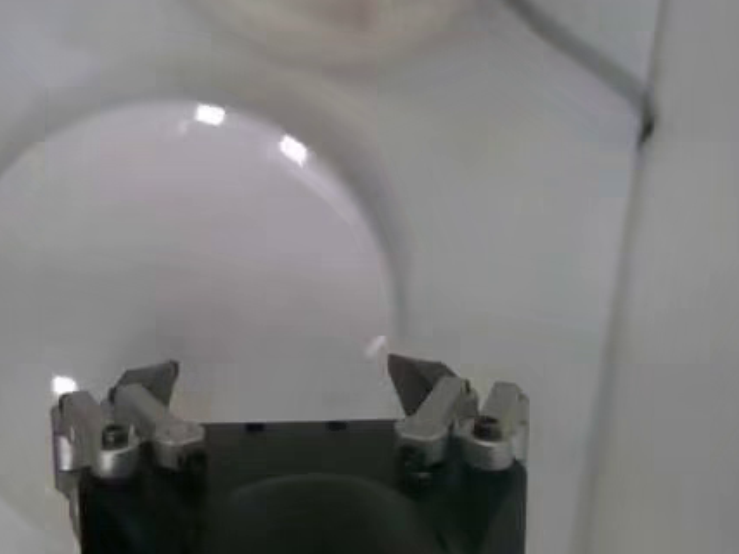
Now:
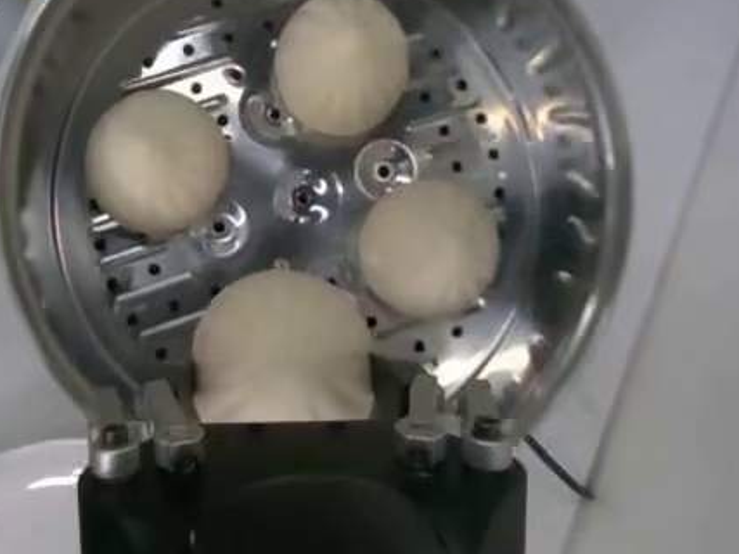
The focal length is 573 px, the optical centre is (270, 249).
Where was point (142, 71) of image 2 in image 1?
out of view
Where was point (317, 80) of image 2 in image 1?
out of view
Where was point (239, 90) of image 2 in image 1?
out of view
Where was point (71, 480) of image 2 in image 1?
[146, 163]
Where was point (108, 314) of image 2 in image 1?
out of view
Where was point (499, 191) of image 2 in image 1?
out of view
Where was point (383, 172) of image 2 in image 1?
out of view
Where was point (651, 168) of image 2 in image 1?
out of view
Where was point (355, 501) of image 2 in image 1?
on the gripper
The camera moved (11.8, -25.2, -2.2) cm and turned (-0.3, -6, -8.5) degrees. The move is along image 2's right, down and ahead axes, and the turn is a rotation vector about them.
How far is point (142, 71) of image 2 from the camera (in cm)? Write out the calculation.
Same point in image 1: out of view, so can't triangulate
Depth ≈ 32.9 cm
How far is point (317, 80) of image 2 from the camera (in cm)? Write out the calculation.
Same point in image 1: out of view, so can't triangulate
Depth ≈ 29.8 cm
